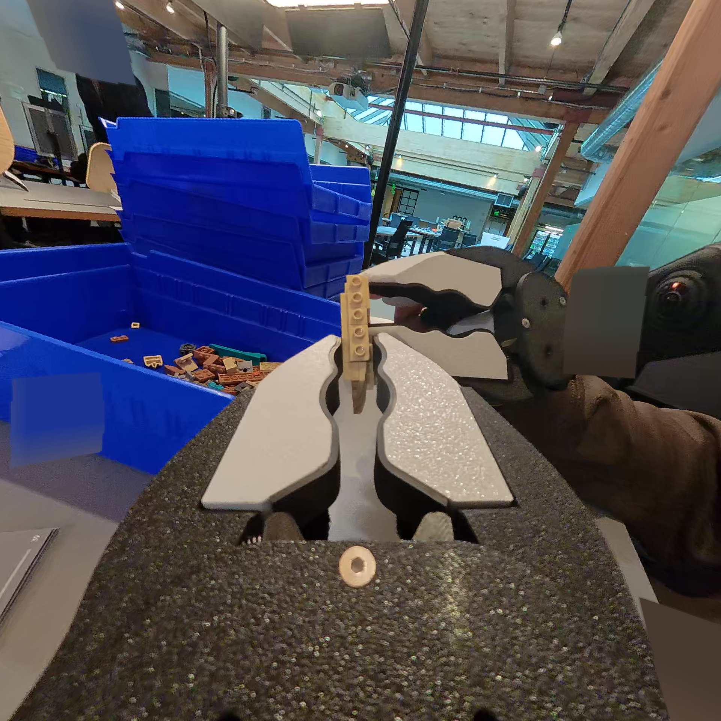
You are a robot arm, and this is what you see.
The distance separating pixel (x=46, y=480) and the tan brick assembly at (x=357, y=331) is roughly 23.9 cm.
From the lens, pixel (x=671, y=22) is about 302.4 cm away.
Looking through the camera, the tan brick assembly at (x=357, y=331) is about 13.0 cm away.
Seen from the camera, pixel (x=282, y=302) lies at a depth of 35.5 cm.
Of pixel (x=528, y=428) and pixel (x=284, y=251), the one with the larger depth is pixel (x=284, y=251).
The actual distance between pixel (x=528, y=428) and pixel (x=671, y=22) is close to 530.8 cm.
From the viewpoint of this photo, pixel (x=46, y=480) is 20.2 cm away.
